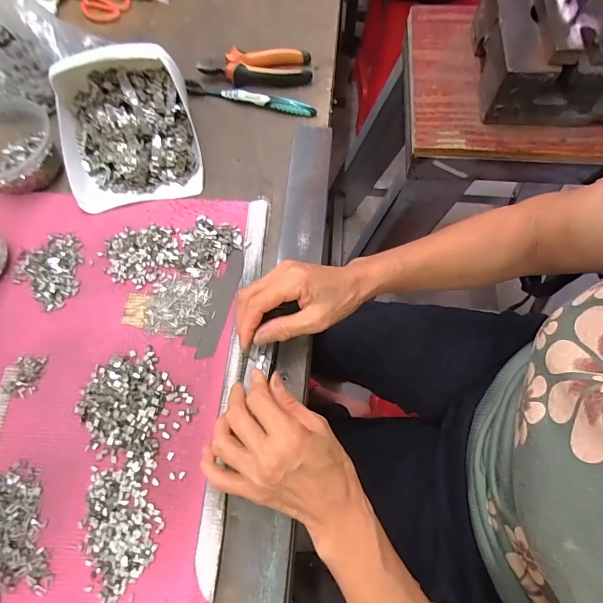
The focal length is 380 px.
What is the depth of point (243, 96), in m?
0.498
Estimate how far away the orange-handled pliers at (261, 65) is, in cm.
52.2
